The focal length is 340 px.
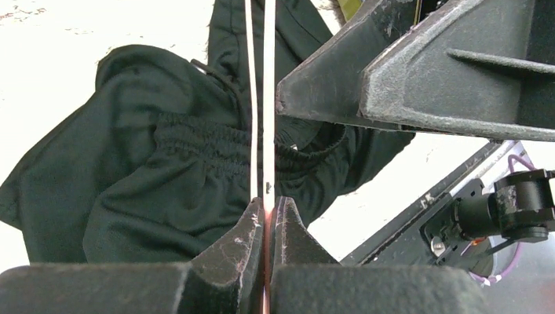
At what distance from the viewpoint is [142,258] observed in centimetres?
24.8

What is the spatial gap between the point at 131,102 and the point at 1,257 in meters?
0.15

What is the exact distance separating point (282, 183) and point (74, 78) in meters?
0.22

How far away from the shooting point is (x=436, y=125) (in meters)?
0.10

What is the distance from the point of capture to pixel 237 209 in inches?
12.56

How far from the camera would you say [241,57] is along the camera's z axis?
39.4cm

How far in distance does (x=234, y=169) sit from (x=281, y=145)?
2.04 inches

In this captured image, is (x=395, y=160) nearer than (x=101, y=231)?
No

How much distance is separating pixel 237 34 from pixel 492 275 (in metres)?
0.54

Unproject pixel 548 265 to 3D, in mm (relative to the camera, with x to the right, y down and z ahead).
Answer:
(523, 210, 626)

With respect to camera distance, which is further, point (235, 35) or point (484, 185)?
point (484, 185)

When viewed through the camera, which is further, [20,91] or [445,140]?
[445,140]

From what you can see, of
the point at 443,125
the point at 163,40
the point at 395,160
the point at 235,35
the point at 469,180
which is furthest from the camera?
the point at 469,180

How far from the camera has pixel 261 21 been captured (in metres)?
0.43

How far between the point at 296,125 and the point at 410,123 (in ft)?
1.00

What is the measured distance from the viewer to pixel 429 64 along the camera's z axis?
0.325 feet

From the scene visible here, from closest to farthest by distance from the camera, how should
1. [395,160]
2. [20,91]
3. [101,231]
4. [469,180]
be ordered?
1. [101,231]
2. [20,91]
3. [395,160]
4. [469,180]

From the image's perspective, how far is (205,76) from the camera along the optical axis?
35.1 cm

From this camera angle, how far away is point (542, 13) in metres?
0.12

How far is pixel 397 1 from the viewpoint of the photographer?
15.8 cm

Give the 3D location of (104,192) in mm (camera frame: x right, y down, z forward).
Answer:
(-122, 25, 244)

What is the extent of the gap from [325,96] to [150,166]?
0.18 meters

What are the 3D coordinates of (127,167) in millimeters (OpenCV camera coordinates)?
(-128, 9, 294)
